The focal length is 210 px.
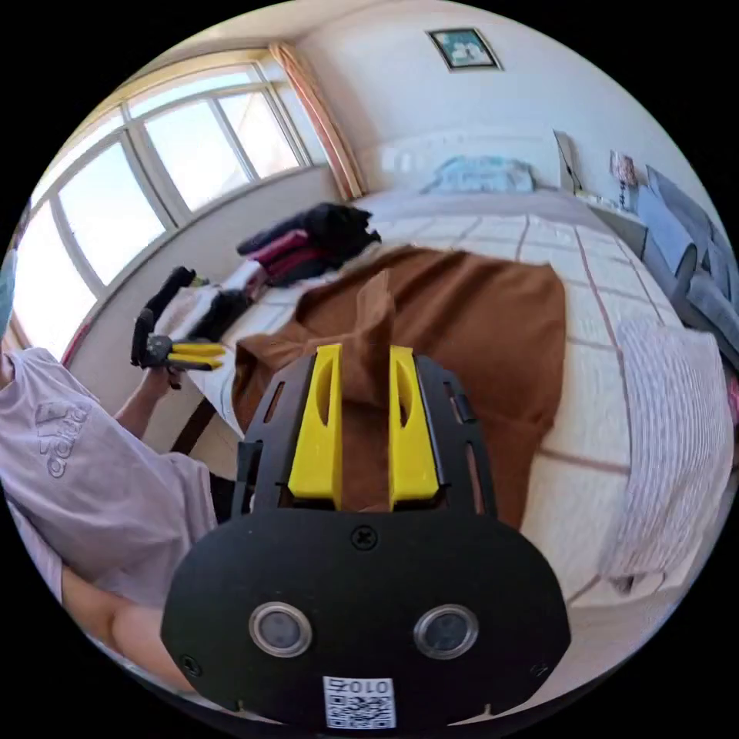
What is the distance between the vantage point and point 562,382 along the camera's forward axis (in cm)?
20.0

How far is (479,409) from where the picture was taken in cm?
22.6

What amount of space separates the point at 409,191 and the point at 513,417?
1961 mm

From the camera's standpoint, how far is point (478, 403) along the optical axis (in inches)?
9.10

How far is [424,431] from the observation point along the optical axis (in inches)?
2.94

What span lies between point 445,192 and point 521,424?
1.677 m

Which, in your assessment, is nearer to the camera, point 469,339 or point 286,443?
point 286,443

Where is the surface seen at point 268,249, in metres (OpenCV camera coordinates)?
(-0.308, -0.382, 0.544)

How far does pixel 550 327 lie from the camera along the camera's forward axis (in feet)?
0.845

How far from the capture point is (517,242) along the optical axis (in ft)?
1.507

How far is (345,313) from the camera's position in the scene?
0.440 m

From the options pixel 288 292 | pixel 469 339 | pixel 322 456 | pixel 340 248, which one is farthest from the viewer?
pixel 288 292

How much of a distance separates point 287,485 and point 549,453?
0.254 meters

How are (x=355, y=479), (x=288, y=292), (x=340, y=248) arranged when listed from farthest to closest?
(x=288, y=292) > (x=340, y=248) > (x=355, y=479)

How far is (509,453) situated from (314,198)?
7.293 ft

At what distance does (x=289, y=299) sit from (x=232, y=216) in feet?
3.922

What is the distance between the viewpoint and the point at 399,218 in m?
0.874

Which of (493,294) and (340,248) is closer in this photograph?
(493,294)

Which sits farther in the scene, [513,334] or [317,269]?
[317,269]

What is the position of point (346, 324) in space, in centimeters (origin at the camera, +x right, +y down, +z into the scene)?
(-4.5, -10.1, 41.1)

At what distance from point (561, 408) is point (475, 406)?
11.4 cm

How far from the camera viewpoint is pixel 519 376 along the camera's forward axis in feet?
0.765

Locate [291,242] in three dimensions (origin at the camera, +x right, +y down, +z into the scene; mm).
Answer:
(-217, -368, 505)
